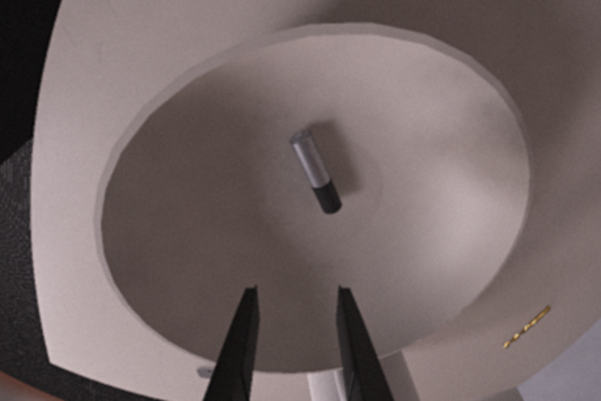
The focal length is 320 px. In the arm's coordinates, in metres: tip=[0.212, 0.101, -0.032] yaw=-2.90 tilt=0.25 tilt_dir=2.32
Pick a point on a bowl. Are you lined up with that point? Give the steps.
Bowl: at (261, 220)
Going straight down, the gripper lands at: (282, 198)
Error right in the picture ≈ -0.012 m
Error up in the picture ≈ -0.014 m
Picture right, in the arm's axes = (cos(yaw), sin(yaw)) = (cos(-2.90), sin(-2.90)) = (-0.971, -0.239)
Picture up, in the arm's axes = (-sin(yaw), cos(yaw)) = (0.239, -0.971)
Move = error right * picture right + error up * picture up = -0.012 * (-0.971, -0.239) + (-0.014) * (0.239, -0.971) = (0.008, 0.016) m
New position = tip + move = (0.212, 0.101) + (0.008, 0.016) = (0.220, 0.117) m
Distance to move = sqrt(0.008^2 + 0.016^2) = 0.018 m
Lined up (within 0.02 m)? 0.018 < 0.02, so yes
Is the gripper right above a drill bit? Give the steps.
Drill bit: at (529, 325)
Going straight down, the gripper lands at: (282, 198)
Error right in the picture ≈ 0.329 m
Error up in the picture ≈ -0.263 m
Picture right, in the arm's axes = (cos(yaw), sin(yaw)) = (cos(-2.90), sin(-2.90)) = (-0.971, -0.239)
Picture up, in the arm's axes = (-sin(yaw), cos(yaw)) = (0.239, -0.971)
Move = error right * picture right + error up * picture up = 0.329 * (-0.971, -0.239) + (-0.263) * (0.239, -0.971) = (-0.382, 0.177) m
New position = tip + move = (0.212, 0.101) + (-0.382, 0.177) = (-0.170, 0.278) m
Distance to move = sqrt((-0.382)^2 + 0.177^2) = 0.421 m
Lined up (within 0.02 m)? 0.421 >= 0.02, so no
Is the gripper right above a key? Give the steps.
Key: at (204, 371)
Going straight down, the gripper lands at: (282, 198)
Error right in the picture ≈ -0.082 m
Error up in the picture ≈ -0.203 m
Picture right, in the arm's axes = (cos(yaw), sin(yaw)) = (cos(-2.90), sin(-2.90)) = (-0.971, -0.239)
Picture up, in the arm's axes = (-sin(yaw), cos(yaw)) = (0.239, -0.971)
Move = error right * picture right + error up * picture up = -0.082 * (-0.971, -0.239) + (-0.203) * (0.239, -0.971) = (0.031, 0.217) m
New position = tip + move = (0.212, 0.101) + (0.031, 0.217) = (0.243, 0.318) m
Distance to move = sqrt(0.031^2 + 0.217^2) = 0.219 m
Lined up (within 0.02 m)? 0.219 >= 0.02, so no
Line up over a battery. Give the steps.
Battery: at (316, 171)
Going straight down, the gripper lands at: (282, 198)
Error right in the picture ≈ 0.015 m
Error up in the picture ≈ 0.022 m
Picture right, in the arm's axes = (cos(yaw), sin(yaw)) = (cos(-2.90), sin(-2.90)) = (-0.971, -0.239)
Picture up, in the arm's axes = (-sin(yaw), cos(yaw)) = (0.239, -0.971)
Move = error right * picture right + error up * picture up = 0.015 * (-0.971, -0.239) + 0.022 * (0.239, -0.971) = (-0.009, -0.025) m
New position = tip + move = (0.212, 0.101) + (-0.009, -0.025) = (0.203, 0.076) m
Distance to move = sqrt((-0.009)^2 + (-0.025)^2) = 0.027 m
Already lined up (within 0.02 m)? 0.027 >= 0.02, so no
